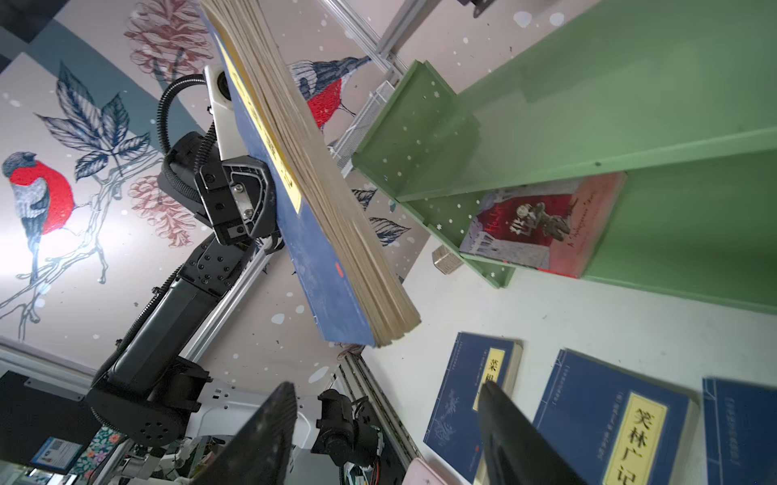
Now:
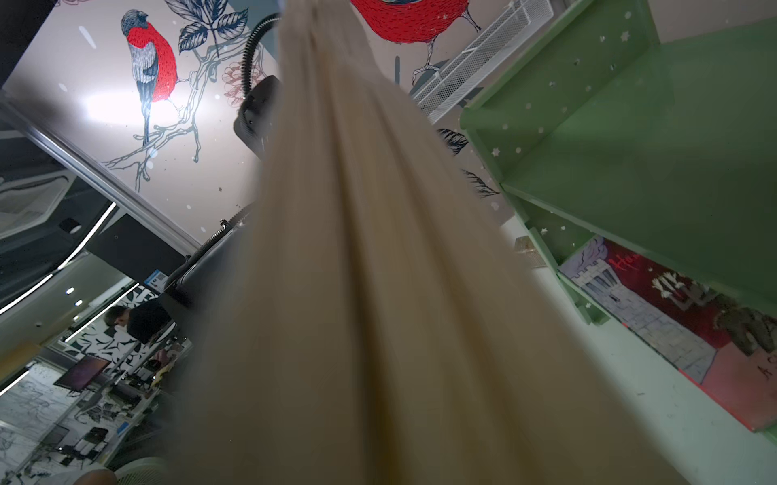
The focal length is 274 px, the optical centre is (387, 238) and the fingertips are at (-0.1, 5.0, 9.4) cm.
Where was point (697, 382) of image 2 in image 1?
[547, 270]
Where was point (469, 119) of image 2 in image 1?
[359, 159]
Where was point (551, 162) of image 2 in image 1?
[420, 172]
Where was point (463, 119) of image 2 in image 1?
[356, 160]
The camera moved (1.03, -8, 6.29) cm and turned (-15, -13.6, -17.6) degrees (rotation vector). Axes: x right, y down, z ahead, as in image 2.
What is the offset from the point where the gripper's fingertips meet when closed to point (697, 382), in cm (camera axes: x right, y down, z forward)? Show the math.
Match in image 1: (547, 270)
Lens distortion: small
With the camera's turn undone = (547, 270) rotated by (15, 13.6, 17.6) degrees = (634, 264)
Shift in y = 264 - 382 = -118 px
Pixels from centre = 264 - 238 = 26 px
Depth = (focal length · move down - pixels from centre · move ahead) / shift = (274 · (-8) - 26 · 6.29) / (-118) = (-2192 - 163.54) / (-118) = -2355.54 / (-118) = 20.0 cm
Right of the camera ≈ 22.7 cm
Down from the camera ≈ 9.9 cm
From the fingertips = (right, down, depth) - fingertips = (22.7, 9.9, 20.0) - (-0.1, 5.0, 9.4) = (22.8, 4.9, 10.6) cm
If I closed now, would that point be between the fingertips? no
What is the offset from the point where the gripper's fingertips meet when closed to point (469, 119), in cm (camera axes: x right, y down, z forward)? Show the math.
Match in image 1: (359, 159)
Lens distortion: small
With the camera's turn undone = (359, 159) rotated by (15, 13.6, 17.6) degrees = (465, 77)
Shift in y = 77 - 119 = -42 px
Pixels from centre = 77 - 238 = -161 px
Depth = (focal length · move down - pixels from centre · move ahead) / shift = (274 · (-8) - (-161) · 6.29) / (-42) = (-2192 - (-1012.69)) / (-42) = -1179.31 / (-42) = 28.1 cm
Right of the camera ≈ 8.4 cm
Down from the camera ≈ -11.4 cm
From the fingertips = (right, down, depth) - fingertips = (8.4, -11.4, 28.1) - (-0.1, 5.0, 9.4) = (8.5, -16.4, 18.7) cm
If I closed now, would that point be between the fingertips? no
